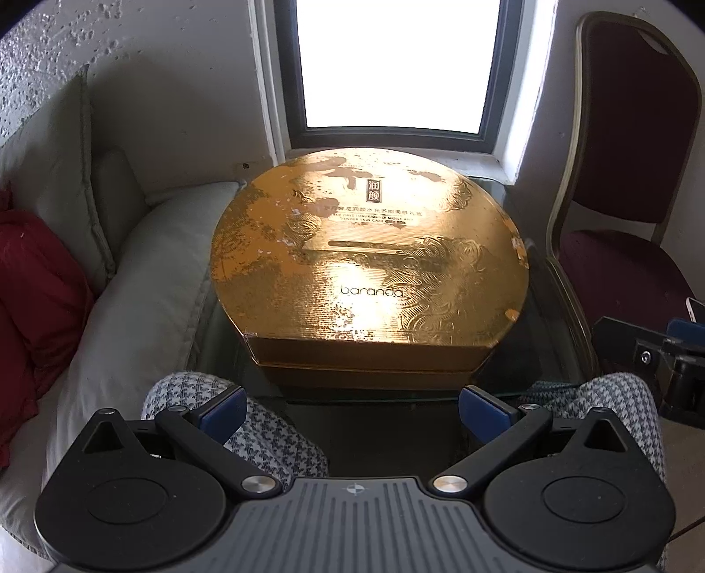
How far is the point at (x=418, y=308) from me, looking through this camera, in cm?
30.8 centimeters

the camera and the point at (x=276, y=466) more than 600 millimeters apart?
No

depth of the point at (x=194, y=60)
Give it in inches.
16.1 inches

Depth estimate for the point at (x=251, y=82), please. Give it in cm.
46.7 centimeters

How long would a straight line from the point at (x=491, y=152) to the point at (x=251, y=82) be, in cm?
55.8 centimeters

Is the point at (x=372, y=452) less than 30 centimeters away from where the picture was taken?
No

